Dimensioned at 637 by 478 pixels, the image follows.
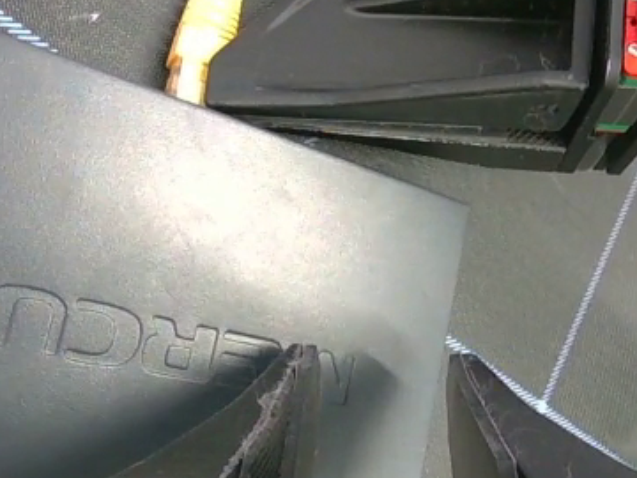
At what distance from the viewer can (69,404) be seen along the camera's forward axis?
0.13m

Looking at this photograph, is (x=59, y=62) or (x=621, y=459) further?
(x=621, y=459)

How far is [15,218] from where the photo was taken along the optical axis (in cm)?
13.4

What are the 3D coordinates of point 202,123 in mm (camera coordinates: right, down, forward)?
(-24, -24, 150)

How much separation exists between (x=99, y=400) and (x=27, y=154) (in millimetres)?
48

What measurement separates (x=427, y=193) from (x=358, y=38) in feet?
0.14

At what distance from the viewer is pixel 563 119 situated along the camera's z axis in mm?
141

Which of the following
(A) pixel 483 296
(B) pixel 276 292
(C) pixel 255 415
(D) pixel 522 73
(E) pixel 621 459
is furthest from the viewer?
(E) pixel 621 459

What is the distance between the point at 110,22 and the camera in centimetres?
16.9

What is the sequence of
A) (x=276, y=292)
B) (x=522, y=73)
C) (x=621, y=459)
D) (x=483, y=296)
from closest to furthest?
(x=522, y=73) < (x=276, y=292) < (x=483, y=296) < (x=621, y=459)

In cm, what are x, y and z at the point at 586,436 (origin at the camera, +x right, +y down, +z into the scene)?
(9.0, 6.6, 22.2)

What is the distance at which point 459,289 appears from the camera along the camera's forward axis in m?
0.20

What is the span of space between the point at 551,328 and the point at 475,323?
31 millimetres

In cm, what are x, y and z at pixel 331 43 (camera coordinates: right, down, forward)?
(0.3, -4.1, 14.9)

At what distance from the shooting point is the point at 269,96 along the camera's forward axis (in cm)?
15.0

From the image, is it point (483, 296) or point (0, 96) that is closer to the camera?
point (0, 96)

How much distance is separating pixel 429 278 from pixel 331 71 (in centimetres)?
5.5

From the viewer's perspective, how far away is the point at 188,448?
94 mm

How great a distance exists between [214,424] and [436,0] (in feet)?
0.31

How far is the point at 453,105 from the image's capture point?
0.14 metres

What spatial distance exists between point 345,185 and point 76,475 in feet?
0.27

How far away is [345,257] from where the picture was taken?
6.28 inches

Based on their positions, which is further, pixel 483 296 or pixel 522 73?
pixel 483 296
